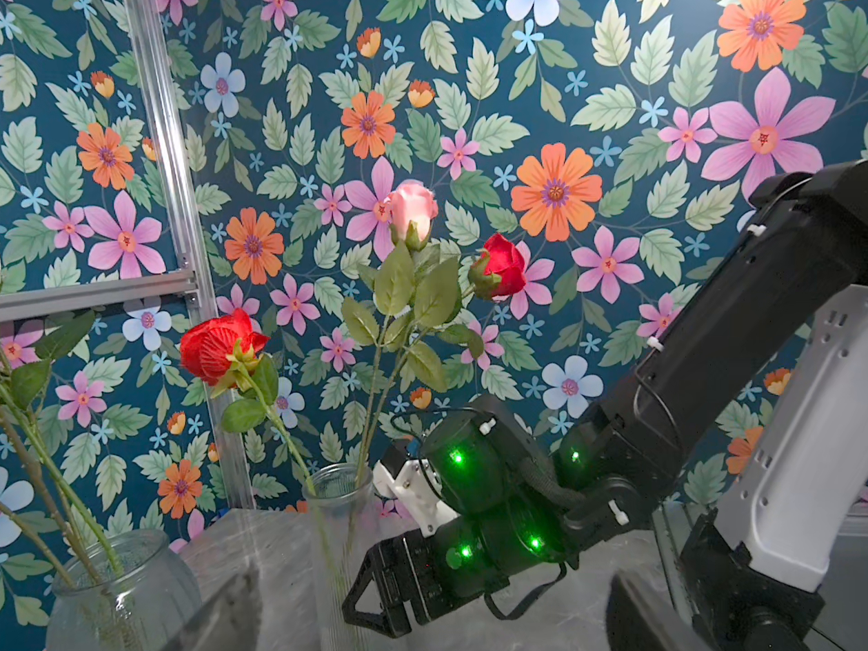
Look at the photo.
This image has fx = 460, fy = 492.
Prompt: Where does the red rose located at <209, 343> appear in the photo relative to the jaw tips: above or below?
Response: above

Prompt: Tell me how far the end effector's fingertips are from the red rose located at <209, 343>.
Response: 32.6 cm

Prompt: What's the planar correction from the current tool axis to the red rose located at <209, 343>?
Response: left 17.5 cm / down 8.0 cm

